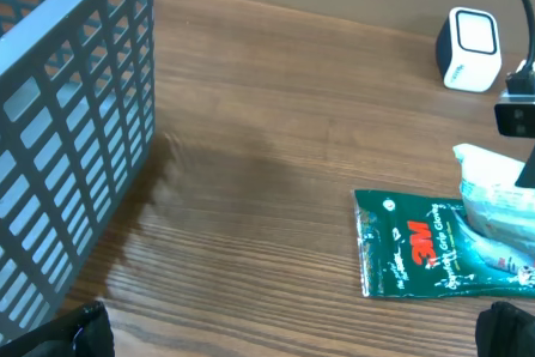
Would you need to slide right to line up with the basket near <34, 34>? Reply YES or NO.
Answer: NO
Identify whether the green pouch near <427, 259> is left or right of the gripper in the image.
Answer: right
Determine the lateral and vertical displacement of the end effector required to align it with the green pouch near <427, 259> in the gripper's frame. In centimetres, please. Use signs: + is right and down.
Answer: [14.8, 20.4]
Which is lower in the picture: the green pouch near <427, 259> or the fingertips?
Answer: the fingertips
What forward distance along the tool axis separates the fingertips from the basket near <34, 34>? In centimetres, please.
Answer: 15.3
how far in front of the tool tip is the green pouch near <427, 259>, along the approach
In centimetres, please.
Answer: 29.6
